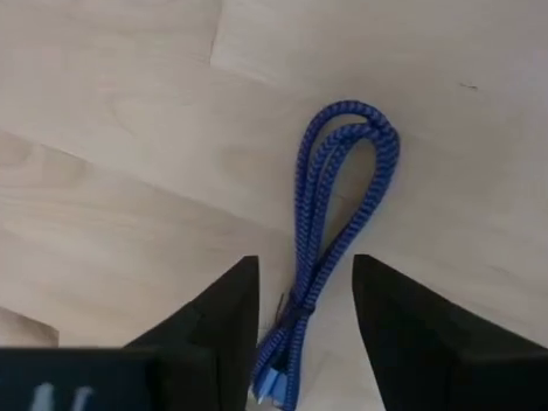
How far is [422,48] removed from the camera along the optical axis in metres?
0.101

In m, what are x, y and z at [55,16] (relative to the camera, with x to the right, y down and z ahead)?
(-0.069, -0.060, 0.116)

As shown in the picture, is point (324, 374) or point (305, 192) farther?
point (324, 374)

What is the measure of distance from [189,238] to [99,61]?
0.069 m

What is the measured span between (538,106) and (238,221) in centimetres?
9.7

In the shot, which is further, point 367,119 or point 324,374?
point 324,374

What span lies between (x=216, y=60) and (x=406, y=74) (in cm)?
5.5

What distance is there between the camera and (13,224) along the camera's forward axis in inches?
6.34

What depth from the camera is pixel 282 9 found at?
4.08 inches

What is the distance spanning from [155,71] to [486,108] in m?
0.099

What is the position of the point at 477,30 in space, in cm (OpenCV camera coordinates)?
(5.2, -4.5, 9.7)

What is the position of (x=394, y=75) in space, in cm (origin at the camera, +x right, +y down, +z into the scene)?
(3.4, -3.7, 10.6)

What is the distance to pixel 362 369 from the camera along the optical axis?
0.160 m

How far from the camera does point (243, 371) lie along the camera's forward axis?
0.080 meters

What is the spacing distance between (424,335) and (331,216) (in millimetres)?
66

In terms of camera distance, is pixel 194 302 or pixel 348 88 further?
pixel 348 88

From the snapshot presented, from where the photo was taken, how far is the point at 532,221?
0.117 meters

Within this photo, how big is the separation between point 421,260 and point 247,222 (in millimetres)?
62

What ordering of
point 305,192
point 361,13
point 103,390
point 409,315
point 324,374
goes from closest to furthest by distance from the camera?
point 103,390 → point 409,315 → point 361,13 → point 305,192 → point 324,374

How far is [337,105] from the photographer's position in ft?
0.363

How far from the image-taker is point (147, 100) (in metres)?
0.123

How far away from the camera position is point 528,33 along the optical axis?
0.313 feet

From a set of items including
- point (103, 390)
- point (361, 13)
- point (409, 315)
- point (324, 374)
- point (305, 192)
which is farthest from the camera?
point (324, 374)
